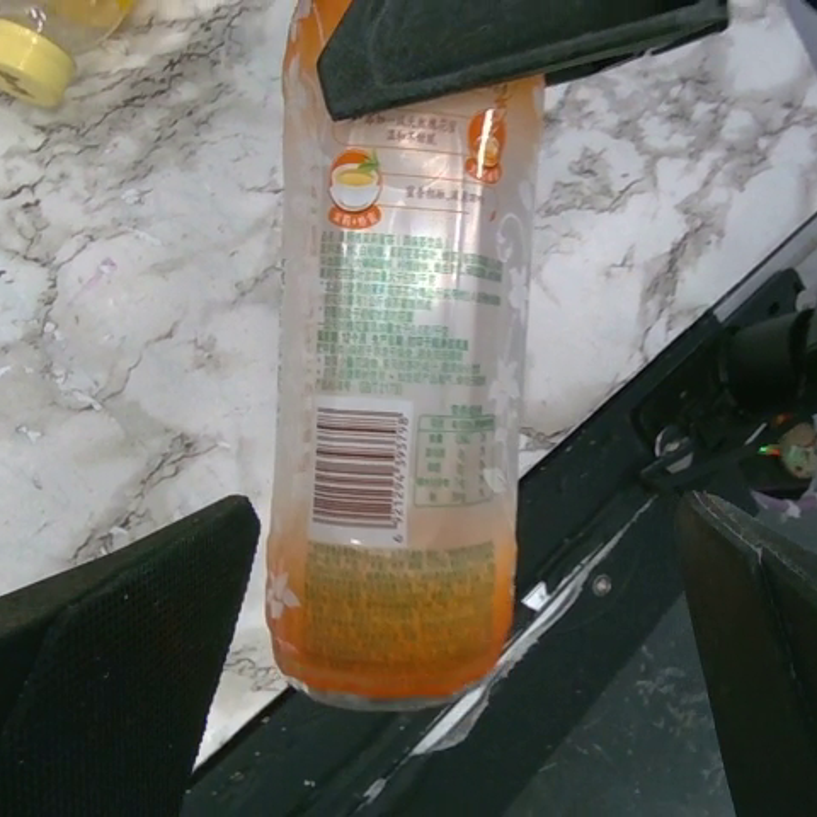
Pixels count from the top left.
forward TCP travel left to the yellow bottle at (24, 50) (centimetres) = 20
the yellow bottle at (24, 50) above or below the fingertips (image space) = above
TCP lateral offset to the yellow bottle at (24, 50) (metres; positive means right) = -0.17
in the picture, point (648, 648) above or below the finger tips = below
